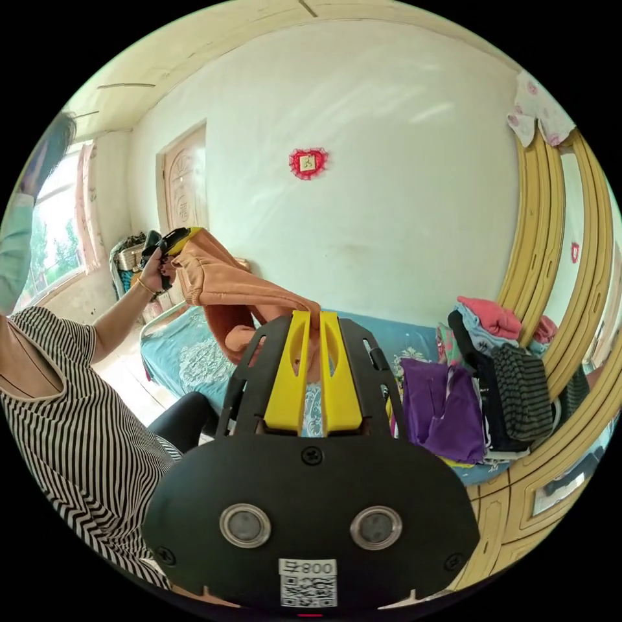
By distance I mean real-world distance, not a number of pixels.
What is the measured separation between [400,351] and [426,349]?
23.2cm

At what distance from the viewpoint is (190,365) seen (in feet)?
3.427

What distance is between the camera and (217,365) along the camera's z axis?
107.3cm

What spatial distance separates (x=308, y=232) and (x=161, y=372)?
155.9cm

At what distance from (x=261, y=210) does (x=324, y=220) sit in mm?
596

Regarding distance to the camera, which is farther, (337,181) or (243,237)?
(243,237)

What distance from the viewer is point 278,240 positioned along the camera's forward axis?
59.77 inches

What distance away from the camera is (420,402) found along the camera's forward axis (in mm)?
652

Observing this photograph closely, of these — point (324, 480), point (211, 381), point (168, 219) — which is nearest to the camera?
point (324, 480)

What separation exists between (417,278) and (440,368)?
72.8cm

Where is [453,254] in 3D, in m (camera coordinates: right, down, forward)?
(0.954, -0.435, 0.990)

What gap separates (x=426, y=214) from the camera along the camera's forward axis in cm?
92.9

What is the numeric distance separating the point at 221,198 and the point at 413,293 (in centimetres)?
202.3

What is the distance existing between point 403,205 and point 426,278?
554mm

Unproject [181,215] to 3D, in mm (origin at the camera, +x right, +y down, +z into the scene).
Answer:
(-1855, -1416, 1884)

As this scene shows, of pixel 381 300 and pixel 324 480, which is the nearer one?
pixel 324 480

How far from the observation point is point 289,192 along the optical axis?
4.037 ft

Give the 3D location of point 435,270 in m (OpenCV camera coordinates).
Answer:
(0.879, -0.342, 1.123)

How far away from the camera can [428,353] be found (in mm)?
1161

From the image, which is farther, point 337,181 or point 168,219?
point 168,219

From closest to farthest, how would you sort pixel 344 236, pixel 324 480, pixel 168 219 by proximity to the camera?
pixel 324 480, pixel 344 236, pixel 168 219

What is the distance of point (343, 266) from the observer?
4.715 feet

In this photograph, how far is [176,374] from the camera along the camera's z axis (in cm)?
97.0
